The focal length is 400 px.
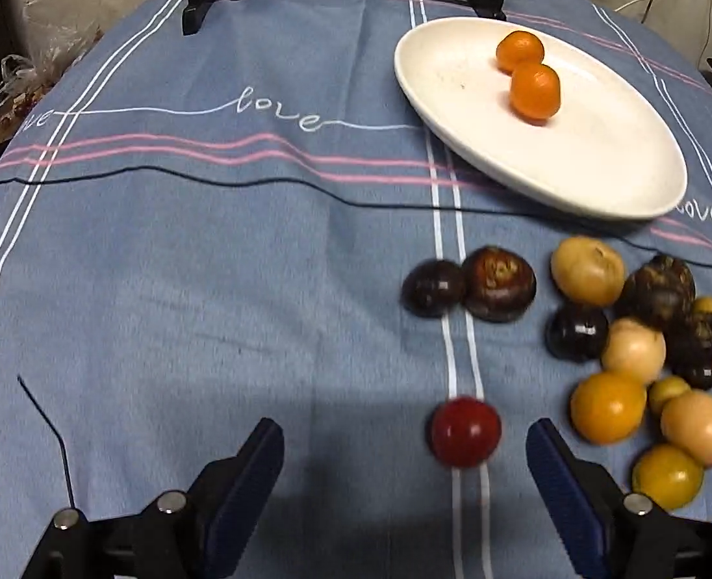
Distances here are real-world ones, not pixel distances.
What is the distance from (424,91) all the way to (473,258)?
154 millimetres

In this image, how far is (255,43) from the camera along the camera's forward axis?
0.312 m

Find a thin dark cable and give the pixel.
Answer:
(208, 182)

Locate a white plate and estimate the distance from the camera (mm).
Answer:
[598, 152], 269 mm

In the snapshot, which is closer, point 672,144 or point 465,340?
point 465,340

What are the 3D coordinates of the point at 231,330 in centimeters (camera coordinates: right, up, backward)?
(-6.0, -1.9, -18.6)

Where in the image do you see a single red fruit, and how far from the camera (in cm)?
(464, 430), 15.1 cm

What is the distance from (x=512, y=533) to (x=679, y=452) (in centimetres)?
9.5

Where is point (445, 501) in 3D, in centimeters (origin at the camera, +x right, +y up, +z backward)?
(3.8, -9.3, -15.5)

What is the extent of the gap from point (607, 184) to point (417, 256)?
6.68 inches

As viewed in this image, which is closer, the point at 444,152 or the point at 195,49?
the point at 444,152

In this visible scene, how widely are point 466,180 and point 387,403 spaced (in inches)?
5.91

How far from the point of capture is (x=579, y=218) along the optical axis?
237mm

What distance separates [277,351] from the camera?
0.183 m

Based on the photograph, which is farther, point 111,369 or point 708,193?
point 708,193

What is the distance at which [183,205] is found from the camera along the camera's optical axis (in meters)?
0.217

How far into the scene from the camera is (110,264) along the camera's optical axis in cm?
19.7

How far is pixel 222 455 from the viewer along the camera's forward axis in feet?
0.519

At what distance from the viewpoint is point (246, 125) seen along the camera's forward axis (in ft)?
0.816

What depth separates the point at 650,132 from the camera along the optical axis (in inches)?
10.73
